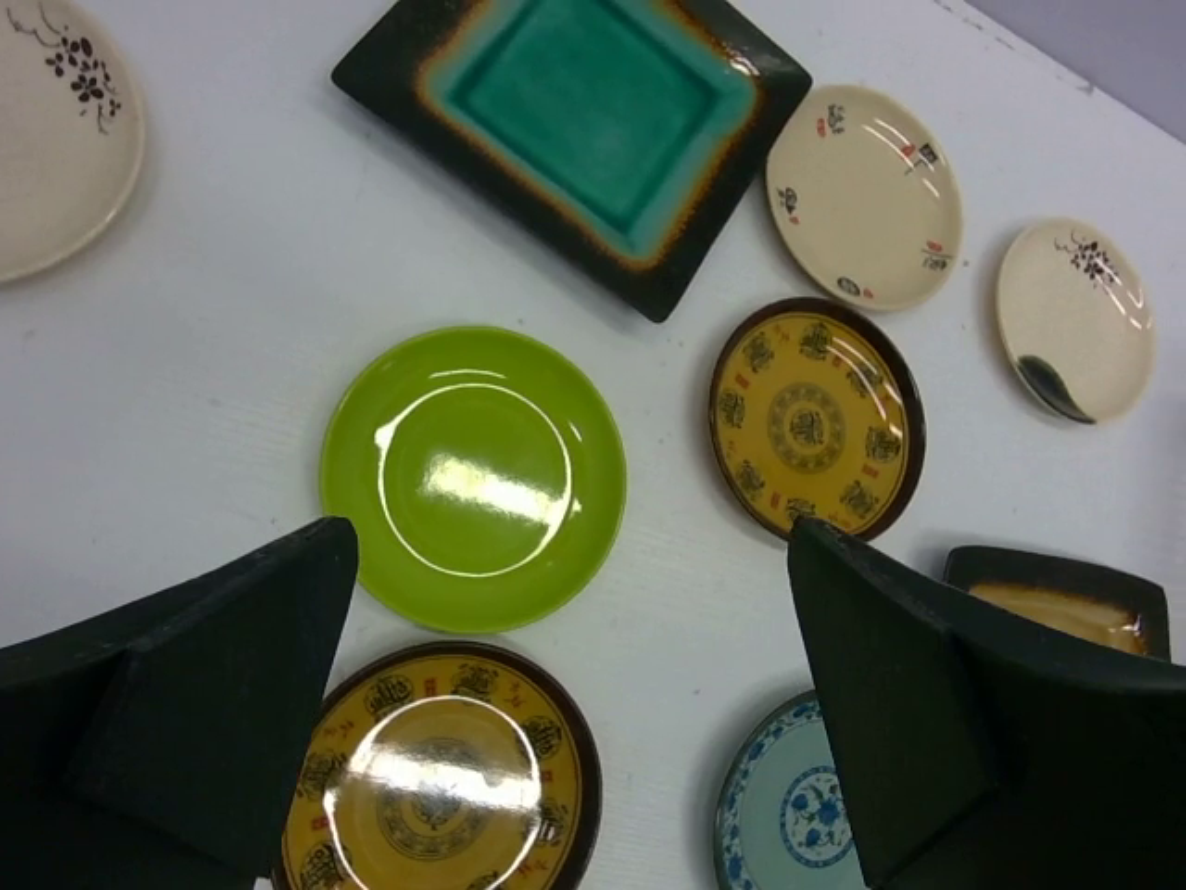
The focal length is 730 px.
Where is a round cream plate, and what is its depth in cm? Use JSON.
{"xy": [1072, 306], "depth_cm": 52.4}
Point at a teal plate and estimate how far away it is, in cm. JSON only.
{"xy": [619, 121], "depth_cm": 41.1}
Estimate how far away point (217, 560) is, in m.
0.321
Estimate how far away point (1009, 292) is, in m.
0.505
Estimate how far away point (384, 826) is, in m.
0.326
